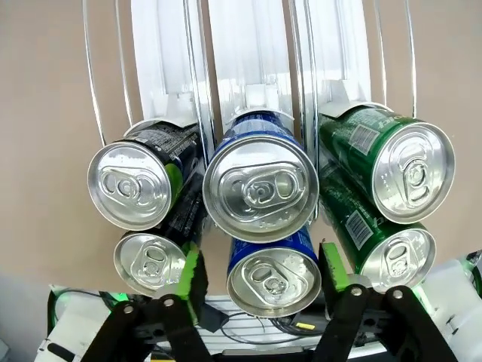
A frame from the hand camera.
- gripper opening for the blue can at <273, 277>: 4.8 cm
